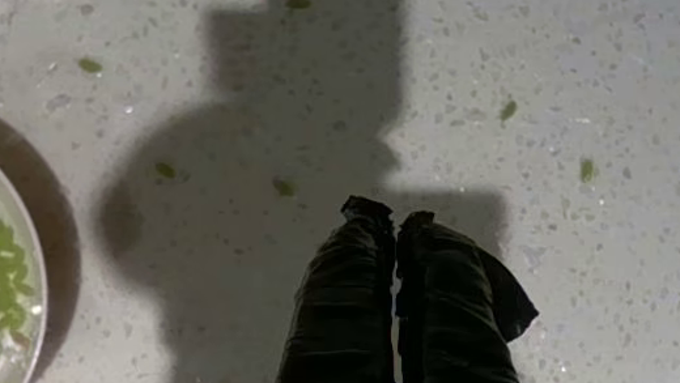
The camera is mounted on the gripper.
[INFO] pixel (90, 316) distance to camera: 31.3 cm
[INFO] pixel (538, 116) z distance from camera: 34.6 cm
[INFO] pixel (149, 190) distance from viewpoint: 32.3 cm
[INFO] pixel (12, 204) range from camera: 28.8 cm
